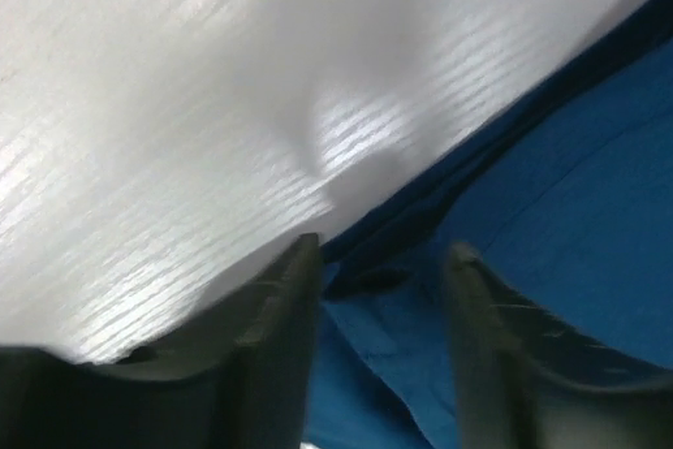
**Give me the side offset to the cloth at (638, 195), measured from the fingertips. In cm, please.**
right by 7.8 centimetres

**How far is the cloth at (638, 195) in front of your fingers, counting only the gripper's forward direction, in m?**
0.024 metres

